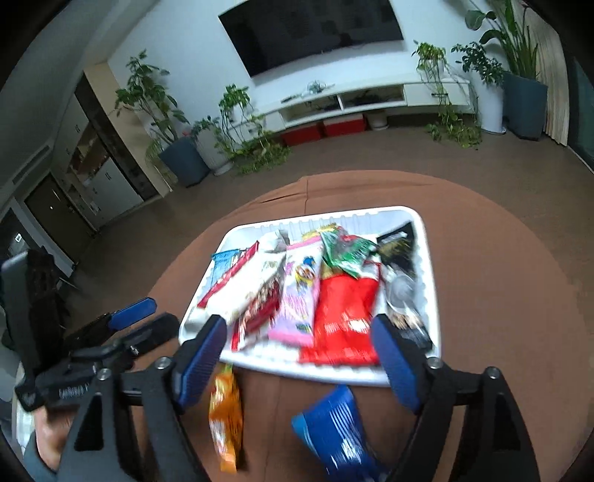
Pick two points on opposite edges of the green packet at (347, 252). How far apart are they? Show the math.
True span: about 4.9 cm
Edge pixels: (322, 241), (364, 260)
Span in pixels = sqrt((364 - 322)^2 + (260 - 241)^2) = 46 px
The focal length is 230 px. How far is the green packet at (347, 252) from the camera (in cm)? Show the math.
Distance = focal length * true span / span in pixels = 230 * 4.9 / 46 = 24.5 cm
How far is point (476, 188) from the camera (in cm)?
85.8
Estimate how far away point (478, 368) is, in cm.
13.5
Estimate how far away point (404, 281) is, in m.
0.183
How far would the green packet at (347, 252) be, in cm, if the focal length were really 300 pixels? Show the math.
Distance = focal length * true span / span in pixels = 300 * 4.9 / 46 = 32.0 cm
